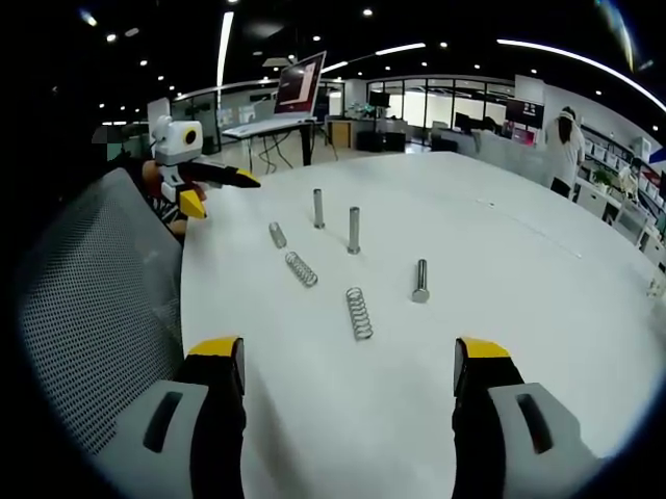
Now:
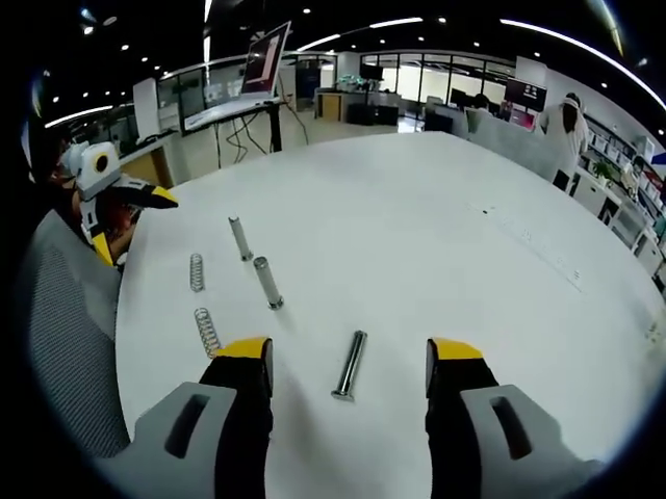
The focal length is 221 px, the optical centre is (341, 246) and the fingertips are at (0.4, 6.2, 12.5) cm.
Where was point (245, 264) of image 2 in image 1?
[318, 230]
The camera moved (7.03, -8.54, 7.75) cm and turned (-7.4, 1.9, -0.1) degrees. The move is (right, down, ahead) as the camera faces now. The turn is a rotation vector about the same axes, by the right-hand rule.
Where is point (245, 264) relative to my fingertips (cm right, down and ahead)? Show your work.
Same point in image 1: (318, 230)
Lens distortion: too large to triangulate
Depth by eye ≈ 24.0 cm
Right of the camera ≈ -11.3 cm
Down from the camera ≈ 2.2 cm
Offset = (right, down, depth) - fingertips = (-11.3, 2.2, 24.0) - (0.4, 6.2, 12.5) = (-11.7, -4.0, 11.5) cm
Between the fingers? no
